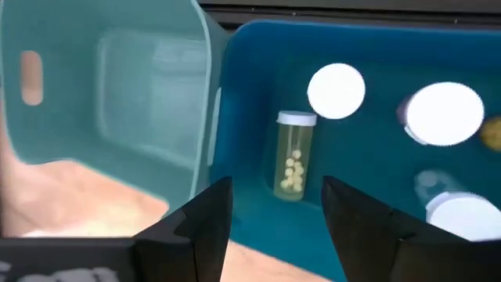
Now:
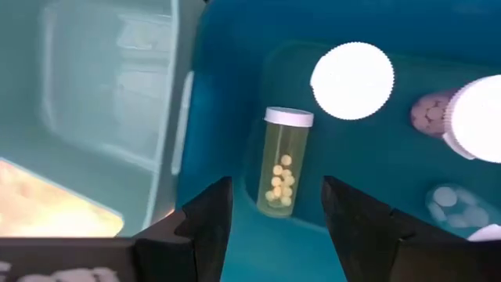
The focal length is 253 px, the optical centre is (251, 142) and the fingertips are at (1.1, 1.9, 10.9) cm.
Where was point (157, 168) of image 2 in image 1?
[197, 160]
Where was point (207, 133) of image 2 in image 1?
[232, 134]
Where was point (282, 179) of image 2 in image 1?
[294, 170]
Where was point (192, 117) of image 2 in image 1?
[221, 122]
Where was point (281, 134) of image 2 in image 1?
[291, 132]
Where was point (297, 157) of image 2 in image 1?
[305, 150]
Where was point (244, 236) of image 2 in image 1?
[262, 217]
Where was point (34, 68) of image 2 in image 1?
[92, 85]
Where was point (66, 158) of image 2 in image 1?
[119, 157]
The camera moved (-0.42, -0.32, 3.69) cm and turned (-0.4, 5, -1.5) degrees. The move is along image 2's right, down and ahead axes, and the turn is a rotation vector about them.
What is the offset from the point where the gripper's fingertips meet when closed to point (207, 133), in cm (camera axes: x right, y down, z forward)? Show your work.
Match in image 1: (232, 134)
Lens distortion: small
Corrected for the turn = (232, 134) rotated by (0.4, -5, 1.5) degrees = (210, 131)
Parallax in x = 210 - 207 = 3 px, too small to triangulate
Estimated depth ≈ 12.3 cm
Right of the camera = (x - centre x) * depth / focal length = (207 - 251) * 12.3 / 253 = -2.1 cm
Down from the camera = (y - centre y) * depth / focal length = (133 - 142) * 12.3 / 253 = -0.4 cm
From the fingertips = (right, down, depth) - fingertips = (-2.1, -0.4, 12.3) - (1.1, 1.9, 10.9) = (-3.2, -2.3, 1.4) cm
Between the fingers? no
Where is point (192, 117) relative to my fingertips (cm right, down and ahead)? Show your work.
Match in image 1: (221, 122)
Lens distortion: small
Corrected for the turn = (221, 122) rotated by (0.4, -5, 1.5) degrees = (199, 119)
Parallax in x = 199 - 192 = 7 px, too small to triangulate
Estimated depth ≈ 10.9 cm
Right of the camera = (x - centre x) * depth / focal length = (192 - 251) * 10.9 / 253 = -2.5 cm
Down from the camera = (y - centre y) * depth / focal length = (117 - 142) * 10.9 / 253 = -1.1 cm
From the fingertips = (right, down, depth) - fingertips = (-2.5, -1.1, 10.9) - (1.1, 1.9, 10.9) = (-3.6, -3.0, 0.0) cm
Between the fingers? no
